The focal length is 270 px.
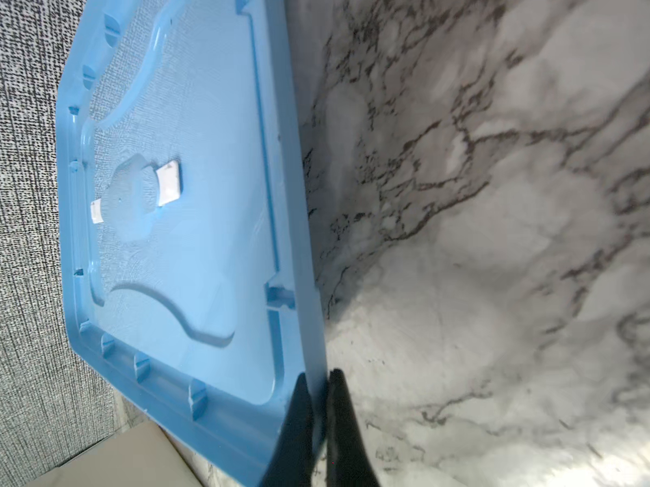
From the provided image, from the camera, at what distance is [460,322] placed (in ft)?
0.319

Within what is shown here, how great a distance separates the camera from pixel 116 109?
0.178 meters

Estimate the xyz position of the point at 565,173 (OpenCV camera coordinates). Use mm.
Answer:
(62, -17, 72)

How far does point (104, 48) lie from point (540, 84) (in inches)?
9.77

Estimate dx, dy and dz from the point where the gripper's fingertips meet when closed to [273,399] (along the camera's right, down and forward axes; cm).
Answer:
(-1.8, 1.6, 2.3)

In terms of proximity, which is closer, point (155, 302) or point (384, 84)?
point (384, 84)

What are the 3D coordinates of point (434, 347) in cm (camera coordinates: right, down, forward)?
(4.0, 3.6, 10.5)

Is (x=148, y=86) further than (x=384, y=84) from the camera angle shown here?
Yes

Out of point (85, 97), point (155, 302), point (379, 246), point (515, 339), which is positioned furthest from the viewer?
point (85, 97)

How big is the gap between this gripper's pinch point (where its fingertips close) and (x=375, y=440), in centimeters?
6.2

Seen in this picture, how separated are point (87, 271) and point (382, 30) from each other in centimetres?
30.0

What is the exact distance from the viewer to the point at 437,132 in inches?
3.50

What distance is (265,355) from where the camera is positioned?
0.119 m

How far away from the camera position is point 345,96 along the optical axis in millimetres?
106

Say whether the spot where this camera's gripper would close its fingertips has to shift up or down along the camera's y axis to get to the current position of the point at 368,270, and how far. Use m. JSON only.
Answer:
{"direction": "up", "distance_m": 0.037}

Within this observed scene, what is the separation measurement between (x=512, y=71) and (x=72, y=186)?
342mm

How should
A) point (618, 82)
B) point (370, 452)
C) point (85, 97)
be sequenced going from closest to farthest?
point (618, 82), point (370, 452), point (85, 97)

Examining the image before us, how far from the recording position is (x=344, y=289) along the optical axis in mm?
126

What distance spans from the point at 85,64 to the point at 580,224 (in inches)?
12.13

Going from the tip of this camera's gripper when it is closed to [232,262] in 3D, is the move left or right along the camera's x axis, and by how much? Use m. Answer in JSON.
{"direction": "left", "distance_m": 0.037}

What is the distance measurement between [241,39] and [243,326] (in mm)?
116

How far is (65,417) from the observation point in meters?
0.625

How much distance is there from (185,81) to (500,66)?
0.130 metres

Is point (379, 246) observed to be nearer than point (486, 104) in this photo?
No

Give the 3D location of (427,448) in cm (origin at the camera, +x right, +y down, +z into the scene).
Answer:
(4.1, 7.8, 11.6)

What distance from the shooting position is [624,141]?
65 mm

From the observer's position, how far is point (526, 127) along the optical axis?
0.246ft
